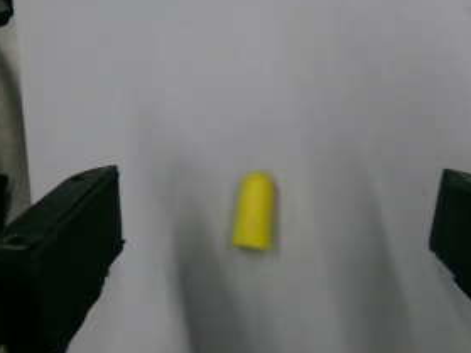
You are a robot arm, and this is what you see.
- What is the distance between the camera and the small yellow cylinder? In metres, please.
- 0.116 meters
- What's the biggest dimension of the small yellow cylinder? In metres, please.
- 0.023 meters
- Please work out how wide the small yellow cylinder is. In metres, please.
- 0.011 meters
